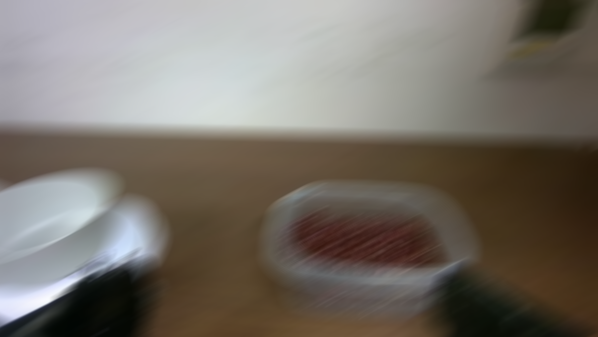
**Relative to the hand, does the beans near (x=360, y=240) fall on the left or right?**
right

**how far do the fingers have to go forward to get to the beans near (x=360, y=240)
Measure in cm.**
15.5

